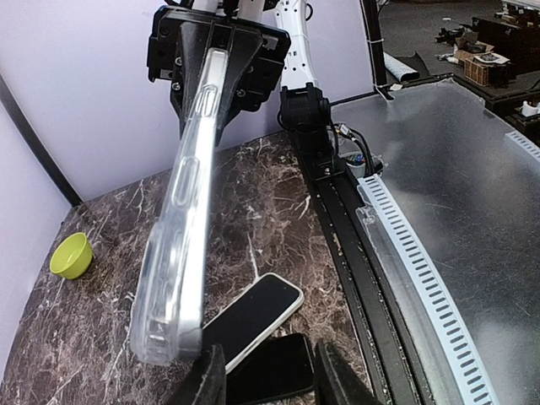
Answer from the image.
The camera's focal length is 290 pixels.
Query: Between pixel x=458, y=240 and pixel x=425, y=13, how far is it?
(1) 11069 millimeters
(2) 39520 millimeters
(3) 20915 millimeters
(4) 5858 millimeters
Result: (4)
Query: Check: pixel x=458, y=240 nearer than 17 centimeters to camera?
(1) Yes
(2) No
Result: (2)
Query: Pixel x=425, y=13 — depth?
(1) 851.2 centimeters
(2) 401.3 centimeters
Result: (2)
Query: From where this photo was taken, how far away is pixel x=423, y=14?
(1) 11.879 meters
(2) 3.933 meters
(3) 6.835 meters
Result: (2)
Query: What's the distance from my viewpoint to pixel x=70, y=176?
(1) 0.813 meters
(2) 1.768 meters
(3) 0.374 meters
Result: (1)
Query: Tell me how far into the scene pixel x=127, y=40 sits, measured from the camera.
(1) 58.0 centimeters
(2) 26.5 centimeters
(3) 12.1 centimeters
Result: (1)
